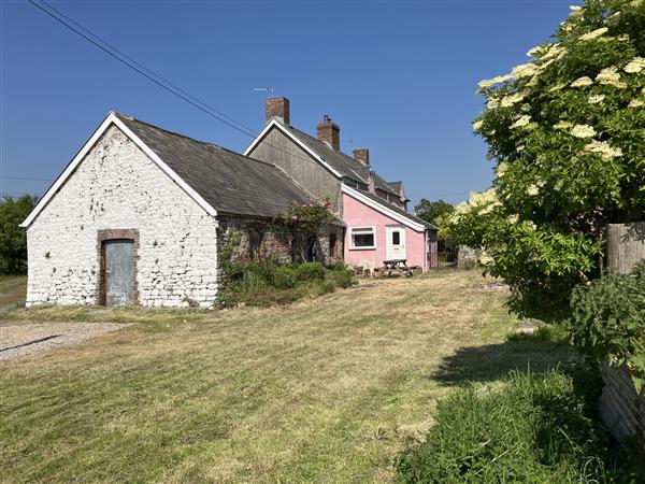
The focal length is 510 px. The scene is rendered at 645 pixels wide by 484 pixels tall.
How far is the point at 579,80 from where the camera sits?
4125 mm

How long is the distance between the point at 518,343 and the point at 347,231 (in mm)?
19870

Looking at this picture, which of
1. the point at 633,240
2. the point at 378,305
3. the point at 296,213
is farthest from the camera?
the point at 296,213

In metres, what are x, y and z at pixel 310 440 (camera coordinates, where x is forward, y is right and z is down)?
(4.79, -0.12, 1.86)

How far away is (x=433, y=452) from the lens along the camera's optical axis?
3.73 m

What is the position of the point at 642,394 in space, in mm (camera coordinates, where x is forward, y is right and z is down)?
(3199, 2007, 954)

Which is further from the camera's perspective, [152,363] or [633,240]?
[152,363]

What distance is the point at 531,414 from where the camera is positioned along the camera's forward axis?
414cm

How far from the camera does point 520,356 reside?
291 inches

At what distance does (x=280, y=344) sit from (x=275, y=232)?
33.6ft

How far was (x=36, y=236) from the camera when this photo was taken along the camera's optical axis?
58.0 feet

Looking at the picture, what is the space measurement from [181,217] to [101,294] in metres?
3.94

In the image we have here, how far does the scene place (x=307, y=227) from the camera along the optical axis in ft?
68.3

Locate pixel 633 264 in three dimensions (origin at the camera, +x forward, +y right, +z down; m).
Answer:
(3.49, 2.13, 0.15)

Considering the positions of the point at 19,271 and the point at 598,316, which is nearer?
the point at 598,316

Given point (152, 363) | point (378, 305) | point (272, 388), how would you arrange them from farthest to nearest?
point (378, 305) > point (152, 363) > point (272, 388)

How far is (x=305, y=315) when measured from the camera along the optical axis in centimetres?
1305

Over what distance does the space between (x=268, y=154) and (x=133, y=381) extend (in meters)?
23.4

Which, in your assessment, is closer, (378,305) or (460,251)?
(378,305)

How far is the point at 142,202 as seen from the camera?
1617cm

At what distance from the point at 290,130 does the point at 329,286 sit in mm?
13334

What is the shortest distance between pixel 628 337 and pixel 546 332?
6495 mm

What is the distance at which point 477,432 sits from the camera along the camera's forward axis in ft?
12.6
